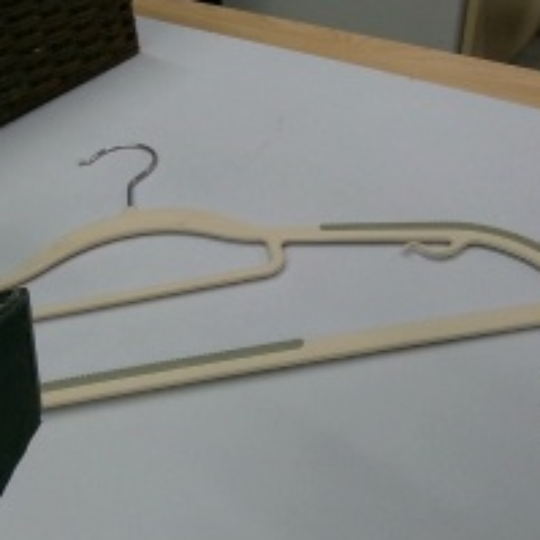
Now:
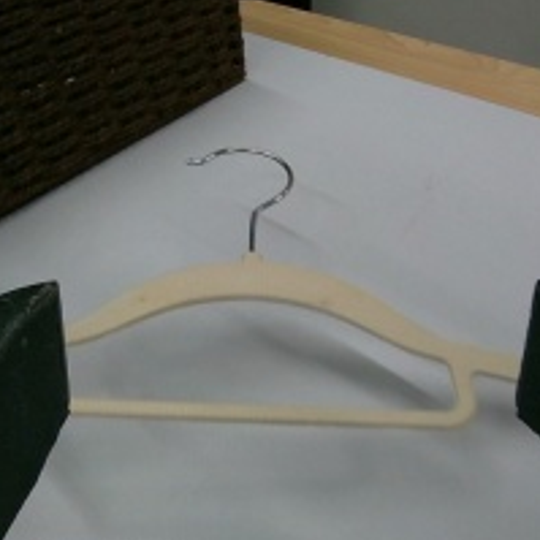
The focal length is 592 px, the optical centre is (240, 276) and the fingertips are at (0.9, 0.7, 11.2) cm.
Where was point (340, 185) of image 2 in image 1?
[211, 125]
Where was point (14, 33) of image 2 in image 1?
out of view
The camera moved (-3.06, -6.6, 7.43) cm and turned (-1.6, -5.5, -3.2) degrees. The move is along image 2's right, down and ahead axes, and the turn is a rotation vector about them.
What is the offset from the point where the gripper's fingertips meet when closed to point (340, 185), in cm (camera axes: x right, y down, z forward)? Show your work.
In image 1: (211, 125)
Lens distortion: small
Without the rotation = (211, 125) rotated by (1.6, 5.5, 3.2) degrees = (277, 107)
Parallax in y = 107 - 185 = -78 px
Pixels from centre = 107 - 276 = -169 px
Depth = (focal length * move down - pixels from centre * move ahead) / parallax = (592 * (-6.6) - (-169) * 7.43) / (-78) = (-3907.2 - (-1255.67)) / (-78) = -2651.53 / (-78) = 34.0 cm
Right of the camera = (x - centre x) * depth / focal length = (340 - 240) * 34.0 / 592 = 5.7 cm
Down from the camera = (y - centre y) * depth / focal length = (185 - 276) * 34.0 / 592 = -5.2 cm
From the fingertips = (right, down, depth) - fingertips = (5.7, -5.2, 34.0) - (0.9, 0.7, 11.2) = (4.8, -5.9, 22.8) cm
Would closing now pinch that exact spot? no
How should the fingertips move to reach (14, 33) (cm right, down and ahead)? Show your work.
In image 1: out of view, so can't triangulate
Estimated depth: about 30.6 cm
Right of the camera = (x - centre x) * depth / focal length = (14 - 240) * 30.6 / 592 = -11.7 cm
Down from the camera = (y - centre y) * depth / focal length = (33 - 276) * 30.6 / 592 = -12.6 cm
From the fingertips = (right, down, depth) - fingertips = (-11.7, -12.6, 30.6) - (0.9, 0.7, 11.2) = (-12.6, -13.3, 19.4) cm
Would closing now pinch that exact spot? no
